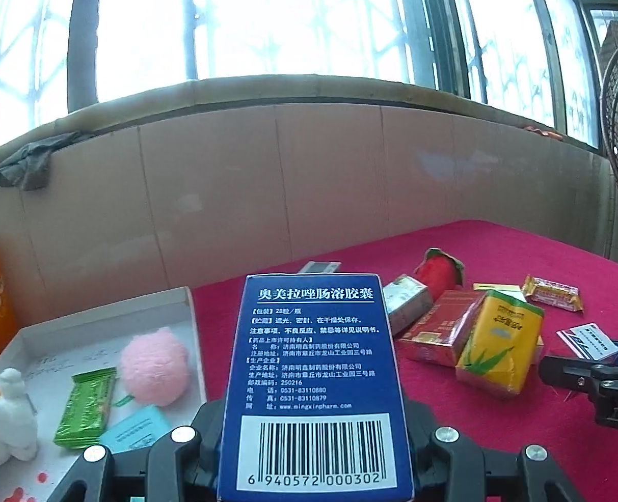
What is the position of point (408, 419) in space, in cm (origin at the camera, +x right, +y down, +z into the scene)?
(2.9, 4.8, 7.9)

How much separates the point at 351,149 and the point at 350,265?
7.72 inches

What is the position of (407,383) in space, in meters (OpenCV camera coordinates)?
(0.075, 0.100, 0.216)

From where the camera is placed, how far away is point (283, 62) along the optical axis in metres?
0.630

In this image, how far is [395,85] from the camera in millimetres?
556

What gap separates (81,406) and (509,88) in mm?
1515

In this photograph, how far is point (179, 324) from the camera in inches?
13.07

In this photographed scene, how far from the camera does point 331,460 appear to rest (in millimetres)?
63

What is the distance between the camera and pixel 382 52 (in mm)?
726

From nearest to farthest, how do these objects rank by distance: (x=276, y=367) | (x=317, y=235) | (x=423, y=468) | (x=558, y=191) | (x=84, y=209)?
(x=423, y=468), (x=276, y=367), (x=84, y=209), (x=317, y=235), (x=558, y=191)

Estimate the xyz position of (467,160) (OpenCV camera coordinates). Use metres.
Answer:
(0.352, -0.215, 0.626)

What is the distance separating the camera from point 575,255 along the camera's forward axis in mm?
403

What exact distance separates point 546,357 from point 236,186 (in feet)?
1.357

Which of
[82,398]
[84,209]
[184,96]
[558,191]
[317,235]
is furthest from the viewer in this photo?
[558,191]

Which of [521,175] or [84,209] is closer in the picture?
[84,209]

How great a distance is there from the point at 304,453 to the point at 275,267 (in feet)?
1.386

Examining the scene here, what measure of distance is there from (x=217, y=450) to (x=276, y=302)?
51 millimetres

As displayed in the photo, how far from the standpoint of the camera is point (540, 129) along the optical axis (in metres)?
0.807

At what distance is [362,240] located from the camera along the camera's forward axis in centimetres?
54.9

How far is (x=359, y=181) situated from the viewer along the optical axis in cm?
52.1

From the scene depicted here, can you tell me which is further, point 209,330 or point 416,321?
point 209,330

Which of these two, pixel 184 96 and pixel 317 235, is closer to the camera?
pixel 184 96

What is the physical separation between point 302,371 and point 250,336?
0.020 metres
